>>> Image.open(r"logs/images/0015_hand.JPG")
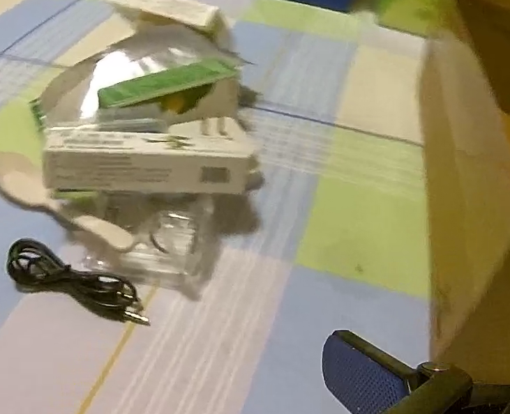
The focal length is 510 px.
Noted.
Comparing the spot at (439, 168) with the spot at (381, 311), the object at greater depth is the spot at (439, 168).
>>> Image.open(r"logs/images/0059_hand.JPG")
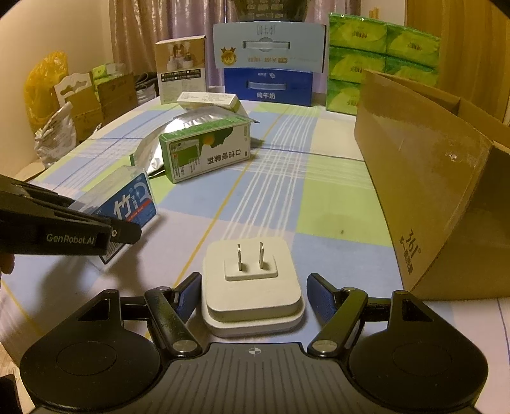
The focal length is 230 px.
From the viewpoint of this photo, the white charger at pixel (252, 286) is 12.2 cm away.
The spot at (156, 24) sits 114.6 cm from the camera.
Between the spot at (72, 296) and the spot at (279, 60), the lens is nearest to the spot at (72, 296).
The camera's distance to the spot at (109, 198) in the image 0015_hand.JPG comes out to 32.6 cm.
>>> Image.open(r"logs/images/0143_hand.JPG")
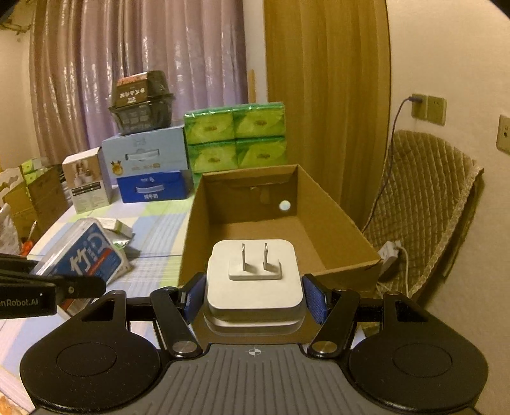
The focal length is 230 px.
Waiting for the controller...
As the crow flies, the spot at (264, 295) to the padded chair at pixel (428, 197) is 71.3 cm.
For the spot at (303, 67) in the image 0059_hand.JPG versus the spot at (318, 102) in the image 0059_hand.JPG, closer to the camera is the spot at (303, 67) in the image 0059_hand.JPG.
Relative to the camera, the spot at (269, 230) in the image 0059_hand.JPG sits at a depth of 21.4 cm.
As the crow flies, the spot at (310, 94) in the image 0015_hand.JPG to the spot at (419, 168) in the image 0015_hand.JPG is 13.2 cm.
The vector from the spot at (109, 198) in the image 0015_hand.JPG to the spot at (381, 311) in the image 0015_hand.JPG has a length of 18.7 cm.
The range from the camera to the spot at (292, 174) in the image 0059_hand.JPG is 29.0 cm.
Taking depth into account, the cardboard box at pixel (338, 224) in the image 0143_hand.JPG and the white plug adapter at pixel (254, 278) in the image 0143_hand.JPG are 24.5 cm apart.
